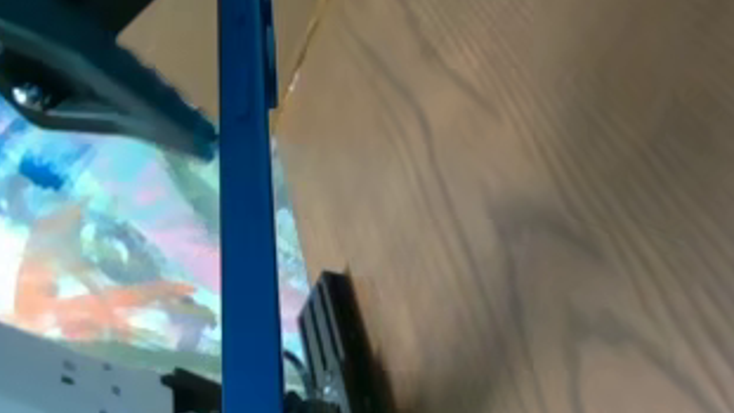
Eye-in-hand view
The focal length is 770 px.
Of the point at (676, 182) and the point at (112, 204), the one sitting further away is the point at (112, 204).
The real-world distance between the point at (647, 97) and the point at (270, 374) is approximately 34cm.
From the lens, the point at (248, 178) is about 11cm away.
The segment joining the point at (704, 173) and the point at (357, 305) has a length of 33cm.
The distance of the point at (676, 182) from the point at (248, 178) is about 29cm.
